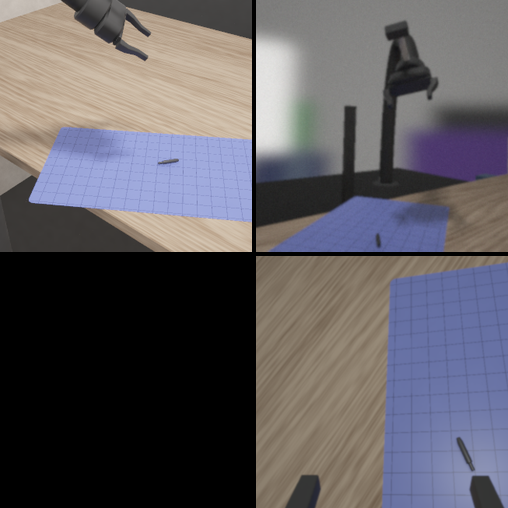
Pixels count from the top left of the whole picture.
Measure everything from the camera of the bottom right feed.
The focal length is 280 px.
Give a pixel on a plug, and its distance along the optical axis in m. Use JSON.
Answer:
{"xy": [465, 453], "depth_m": 0.363}

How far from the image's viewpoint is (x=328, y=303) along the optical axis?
550 millimetres

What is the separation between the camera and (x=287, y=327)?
0.551 m

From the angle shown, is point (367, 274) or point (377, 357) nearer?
point (377, 357)

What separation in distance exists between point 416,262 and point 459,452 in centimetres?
36.8

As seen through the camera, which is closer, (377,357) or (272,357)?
(377,357)

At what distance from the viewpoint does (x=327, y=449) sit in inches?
16.83

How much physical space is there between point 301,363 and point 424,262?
0.977ft

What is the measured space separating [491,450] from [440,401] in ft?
0.321

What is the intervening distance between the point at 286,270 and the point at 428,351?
0.381 metres

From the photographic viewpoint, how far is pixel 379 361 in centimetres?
46.7

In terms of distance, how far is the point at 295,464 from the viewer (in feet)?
1.414

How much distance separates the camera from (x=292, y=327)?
0.548 metres

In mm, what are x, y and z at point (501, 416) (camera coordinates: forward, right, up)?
(378, 166, -47)

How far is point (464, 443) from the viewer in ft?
1.236

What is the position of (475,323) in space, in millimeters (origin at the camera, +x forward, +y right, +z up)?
(447, 153, 96)

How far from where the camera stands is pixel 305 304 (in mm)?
564
